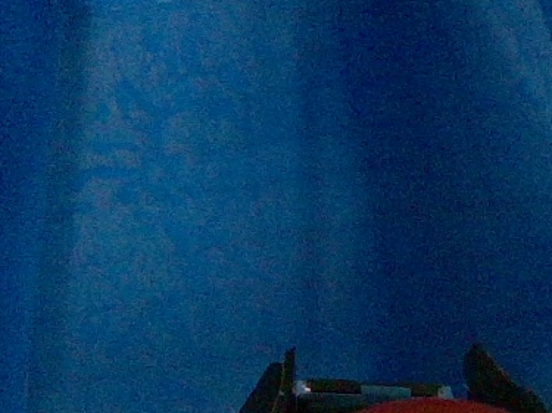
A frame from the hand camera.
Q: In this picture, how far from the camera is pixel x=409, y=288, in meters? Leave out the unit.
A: 0.292
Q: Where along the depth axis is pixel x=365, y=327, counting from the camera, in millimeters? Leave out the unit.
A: 286
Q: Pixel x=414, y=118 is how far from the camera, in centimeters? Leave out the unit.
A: 34.5
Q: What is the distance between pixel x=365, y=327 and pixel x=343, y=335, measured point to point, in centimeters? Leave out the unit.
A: 1.2
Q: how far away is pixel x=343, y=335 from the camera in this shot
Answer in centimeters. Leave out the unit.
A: 28.5
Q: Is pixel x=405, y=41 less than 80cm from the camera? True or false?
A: True
